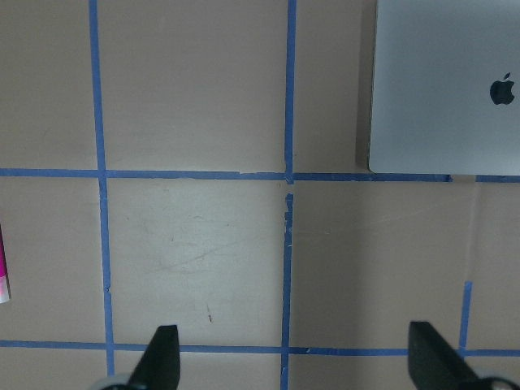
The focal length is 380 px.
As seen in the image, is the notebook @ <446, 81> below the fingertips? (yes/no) No.
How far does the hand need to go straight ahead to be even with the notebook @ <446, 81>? Around 31 centimeters.
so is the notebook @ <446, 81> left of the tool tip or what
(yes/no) No.
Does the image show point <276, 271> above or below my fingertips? Above.
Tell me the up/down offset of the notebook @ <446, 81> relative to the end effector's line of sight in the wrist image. Up: 16 centimeters.
